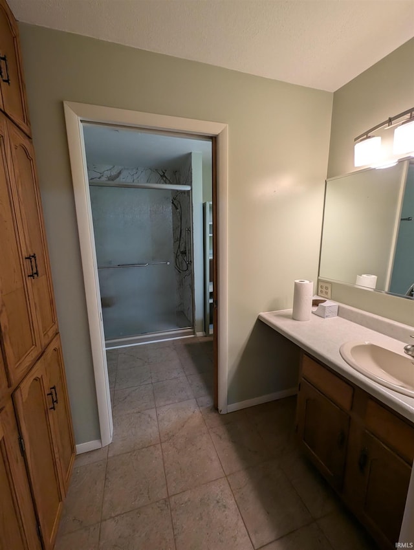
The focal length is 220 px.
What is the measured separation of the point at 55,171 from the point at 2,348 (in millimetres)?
908

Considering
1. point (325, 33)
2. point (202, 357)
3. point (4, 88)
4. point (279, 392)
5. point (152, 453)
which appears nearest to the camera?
point (4, 88)

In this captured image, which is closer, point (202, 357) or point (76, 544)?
point (76, 544)

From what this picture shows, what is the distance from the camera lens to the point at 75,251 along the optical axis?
1256mm

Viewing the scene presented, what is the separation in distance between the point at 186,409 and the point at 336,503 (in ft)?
3.53

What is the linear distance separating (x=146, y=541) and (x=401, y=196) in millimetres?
2196

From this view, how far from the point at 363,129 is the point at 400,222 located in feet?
2.16

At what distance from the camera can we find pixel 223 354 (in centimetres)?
165

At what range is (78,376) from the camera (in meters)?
1.38

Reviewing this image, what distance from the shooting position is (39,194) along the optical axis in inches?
44.5

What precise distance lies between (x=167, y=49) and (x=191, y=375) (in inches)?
97.7

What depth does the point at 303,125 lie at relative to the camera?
1.57 meters

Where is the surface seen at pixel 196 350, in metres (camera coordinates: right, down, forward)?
(-0.12, 0.93, 2.74)

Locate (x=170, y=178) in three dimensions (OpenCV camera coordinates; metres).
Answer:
(-0.60, -1.58, 3.61)

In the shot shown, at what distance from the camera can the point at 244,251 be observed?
1575mm

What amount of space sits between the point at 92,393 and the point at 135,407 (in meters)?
0.56

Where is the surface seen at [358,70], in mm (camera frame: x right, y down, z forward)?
(935, -1268, 1368)

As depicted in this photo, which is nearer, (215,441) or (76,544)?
(76,544)

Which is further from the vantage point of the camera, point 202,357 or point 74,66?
point 202,357

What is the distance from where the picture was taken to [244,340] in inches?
67.0

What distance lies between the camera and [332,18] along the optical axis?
104cm

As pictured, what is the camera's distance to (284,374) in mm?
1909

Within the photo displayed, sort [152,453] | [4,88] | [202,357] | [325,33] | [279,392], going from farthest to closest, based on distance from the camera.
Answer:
[202,357] > [279,392] > [152,453] > [325,33] > [4,88]
